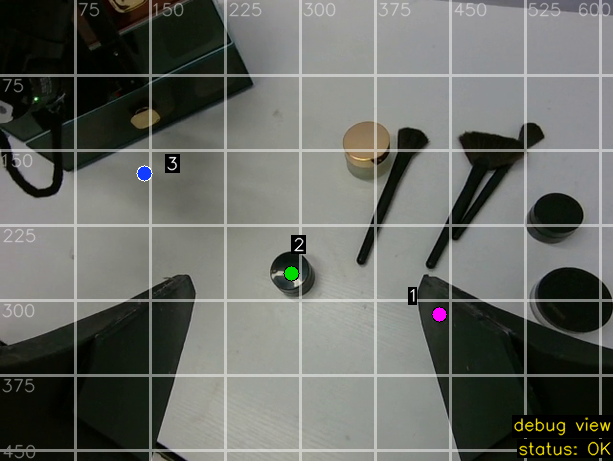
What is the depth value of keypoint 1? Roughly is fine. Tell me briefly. The depth is 12cm.
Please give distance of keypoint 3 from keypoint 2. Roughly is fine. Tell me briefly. The distance is about 30cm.
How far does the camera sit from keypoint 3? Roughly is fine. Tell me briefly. Somewhere near 56cm.
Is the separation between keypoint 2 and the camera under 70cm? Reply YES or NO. YES
